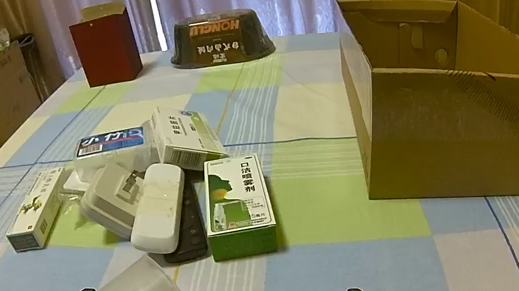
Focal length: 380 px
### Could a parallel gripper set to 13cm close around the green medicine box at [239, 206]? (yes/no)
yes

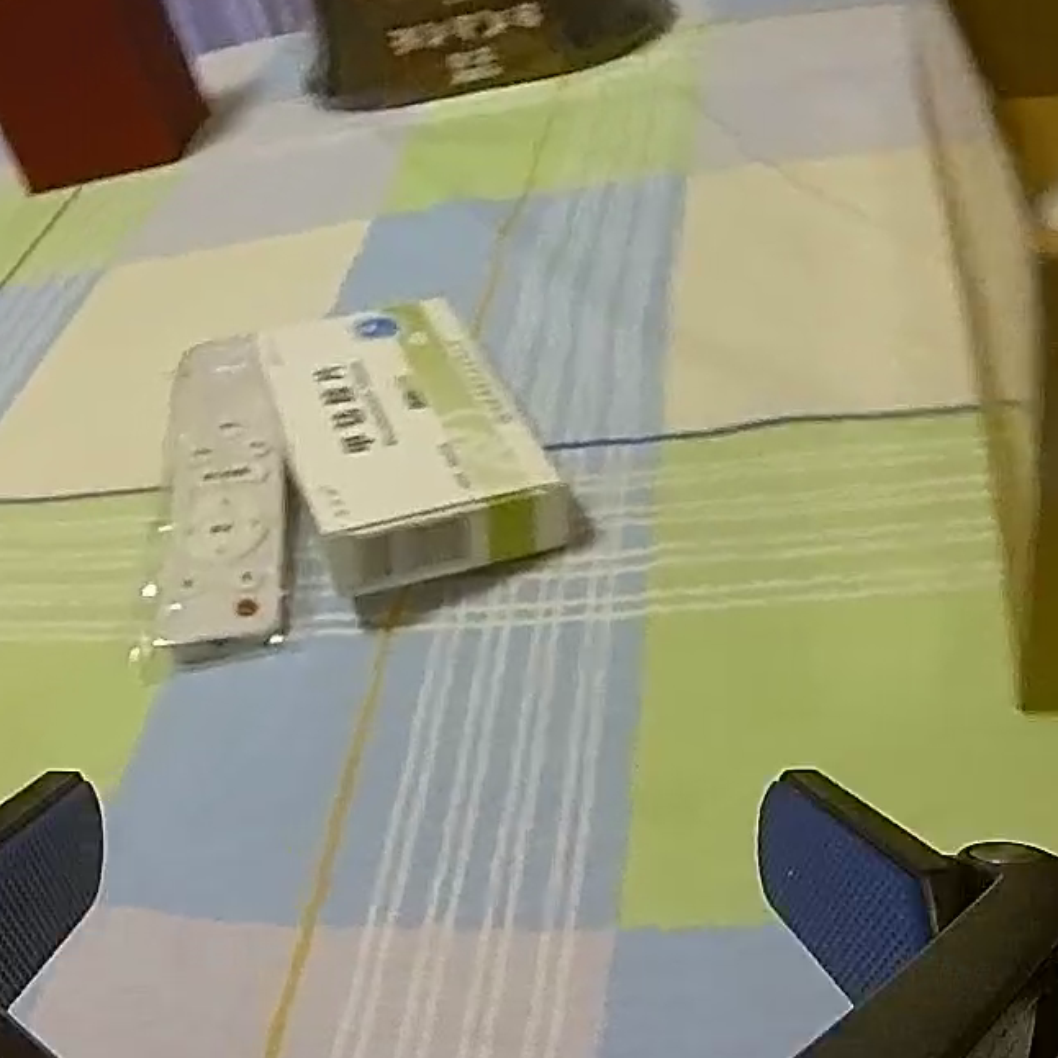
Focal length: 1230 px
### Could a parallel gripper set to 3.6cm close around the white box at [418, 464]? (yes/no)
no

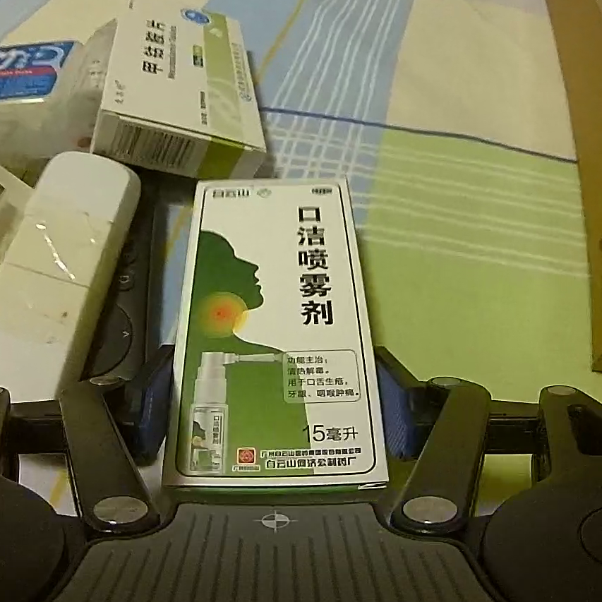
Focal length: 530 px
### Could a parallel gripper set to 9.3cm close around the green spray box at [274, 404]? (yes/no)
yes

